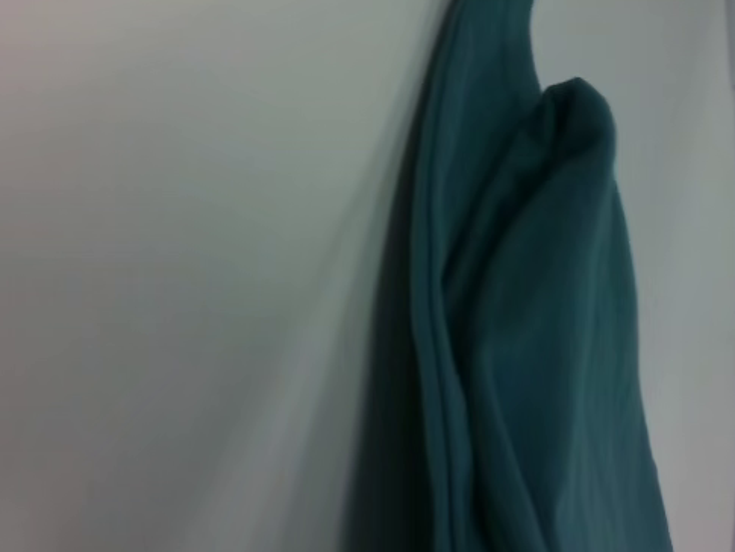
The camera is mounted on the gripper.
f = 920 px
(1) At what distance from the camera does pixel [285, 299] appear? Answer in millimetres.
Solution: 163 millimetres
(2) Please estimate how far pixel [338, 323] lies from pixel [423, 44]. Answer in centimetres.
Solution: 7.8 centimetres
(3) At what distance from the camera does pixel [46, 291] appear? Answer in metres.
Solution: 0.113 metres
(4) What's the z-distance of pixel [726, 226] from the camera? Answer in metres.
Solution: 0.919 metres
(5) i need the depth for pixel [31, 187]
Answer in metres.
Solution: 0.111 metres
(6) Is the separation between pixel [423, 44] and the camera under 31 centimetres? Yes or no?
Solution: yes
